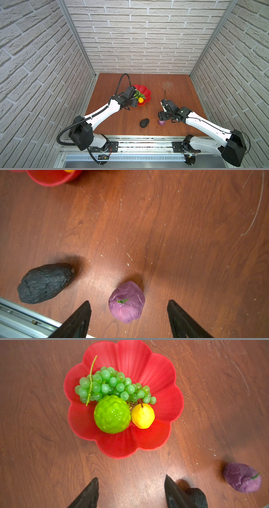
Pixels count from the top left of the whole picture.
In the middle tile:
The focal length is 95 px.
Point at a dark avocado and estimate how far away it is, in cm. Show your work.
Pixel: (45, 282)
Edge pixels: (40, 265), (51, 298)
Span in the image = √((51 - 40)² + (298 - 265)²) = 35 px
Real span ≈ 5.7 cm
Distance from the camera = focal length × real span / span in the image = 95 × 5.7 / 35 = 15.5 cm
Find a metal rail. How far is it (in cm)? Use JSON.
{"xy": [21, 315], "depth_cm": 21.8}
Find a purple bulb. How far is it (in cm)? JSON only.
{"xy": [126, 301], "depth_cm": 13.8}
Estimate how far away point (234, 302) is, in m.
0.17
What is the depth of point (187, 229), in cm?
18.1
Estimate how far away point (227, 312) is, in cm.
17.6
